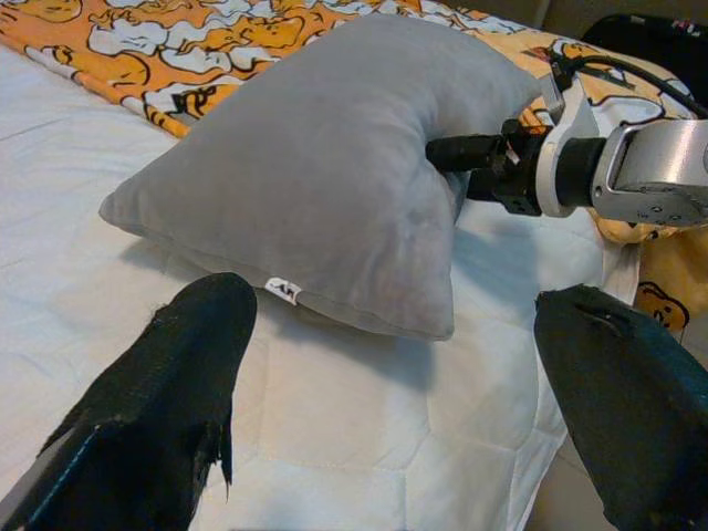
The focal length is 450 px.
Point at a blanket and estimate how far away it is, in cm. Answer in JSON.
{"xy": [166, 60], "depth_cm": 65.7}
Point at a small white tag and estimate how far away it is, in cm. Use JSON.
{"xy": [281, 288], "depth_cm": 29.3}
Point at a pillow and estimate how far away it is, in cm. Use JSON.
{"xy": [303, 188], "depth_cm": 28.2}
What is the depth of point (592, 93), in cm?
59.4
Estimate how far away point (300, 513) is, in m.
0.255
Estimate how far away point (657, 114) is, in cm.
56.9
